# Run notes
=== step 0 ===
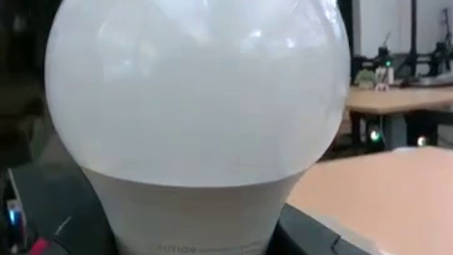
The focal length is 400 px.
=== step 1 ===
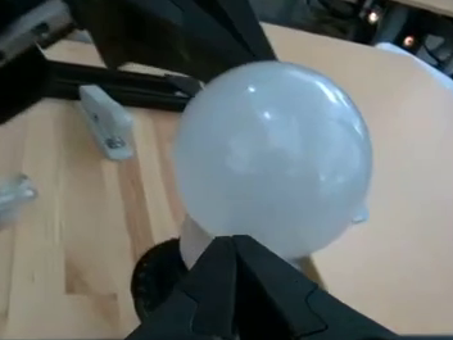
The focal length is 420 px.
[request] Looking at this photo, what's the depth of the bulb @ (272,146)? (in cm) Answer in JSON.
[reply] {"estimate_cm": 11.7}
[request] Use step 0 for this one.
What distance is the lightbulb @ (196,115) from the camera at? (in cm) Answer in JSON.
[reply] {"estimate_cm": 6.0}
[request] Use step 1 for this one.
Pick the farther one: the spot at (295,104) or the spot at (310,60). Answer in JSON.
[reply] {"estimate": "spot at (310,60)"}
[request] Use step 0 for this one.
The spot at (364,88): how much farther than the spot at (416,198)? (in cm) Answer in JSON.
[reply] {"estimate_cm": 233.4}
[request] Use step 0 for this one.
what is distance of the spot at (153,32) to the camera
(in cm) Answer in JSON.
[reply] {"estimate_cm": 6.1}
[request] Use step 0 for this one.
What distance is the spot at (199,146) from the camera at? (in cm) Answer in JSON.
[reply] {"estimate_cm": 6.1}
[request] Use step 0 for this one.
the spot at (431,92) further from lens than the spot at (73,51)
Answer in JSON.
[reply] {"estimate": true}
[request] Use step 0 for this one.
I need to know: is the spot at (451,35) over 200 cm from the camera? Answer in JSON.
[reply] {"estimate": true}
